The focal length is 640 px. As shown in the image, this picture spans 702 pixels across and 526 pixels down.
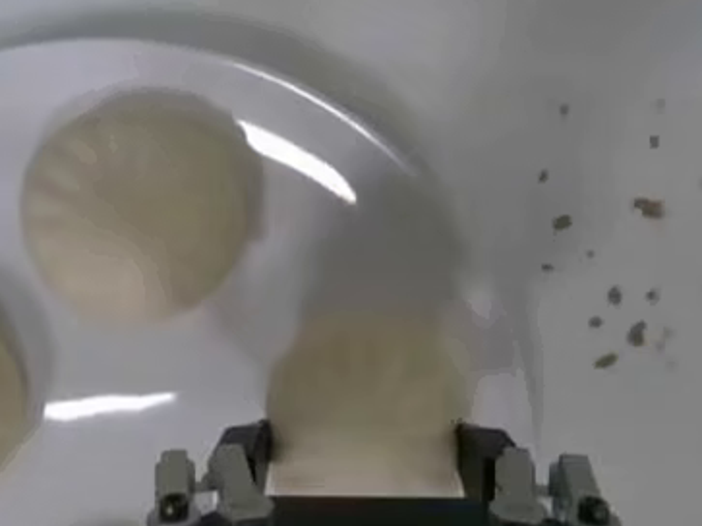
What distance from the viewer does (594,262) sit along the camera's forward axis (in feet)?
1.00

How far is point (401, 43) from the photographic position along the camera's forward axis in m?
0.29

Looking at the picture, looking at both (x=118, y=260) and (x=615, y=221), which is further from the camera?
(x=615, y=221)

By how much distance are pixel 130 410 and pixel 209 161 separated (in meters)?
0.12

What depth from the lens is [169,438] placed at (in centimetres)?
28.2

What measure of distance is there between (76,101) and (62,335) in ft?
0.32

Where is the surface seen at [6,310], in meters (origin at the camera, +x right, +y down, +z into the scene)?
(-0.148, 0.020, 0.265)

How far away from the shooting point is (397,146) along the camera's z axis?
29.4cm

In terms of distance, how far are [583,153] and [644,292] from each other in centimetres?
7.4

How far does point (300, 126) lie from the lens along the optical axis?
0.883 feet

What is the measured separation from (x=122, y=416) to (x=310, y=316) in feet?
0.31

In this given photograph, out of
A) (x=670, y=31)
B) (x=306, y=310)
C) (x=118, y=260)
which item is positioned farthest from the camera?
(x=670, y=31)

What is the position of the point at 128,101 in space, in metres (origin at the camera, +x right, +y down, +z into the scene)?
(-0.090, -0.065, 0.255)

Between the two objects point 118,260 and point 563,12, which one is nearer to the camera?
point 118,260

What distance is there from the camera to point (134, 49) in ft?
0.84

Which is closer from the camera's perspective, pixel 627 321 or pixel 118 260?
pixel 118 260

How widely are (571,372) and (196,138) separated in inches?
7.97

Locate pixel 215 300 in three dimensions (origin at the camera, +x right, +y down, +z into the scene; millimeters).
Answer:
(-60, 17, 275)

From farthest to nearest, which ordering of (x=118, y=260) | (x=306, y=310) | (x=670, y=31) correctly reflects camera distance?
(x=670, y=31), (x=306, y=310), (x=118, y=260)

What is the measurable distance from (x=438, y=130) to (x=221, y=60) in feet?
0.34

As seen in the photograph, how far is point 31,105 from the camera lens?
0.835 feet

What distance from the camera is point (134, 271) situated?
251mm

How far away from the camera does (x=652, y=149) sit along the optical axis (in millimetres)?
311
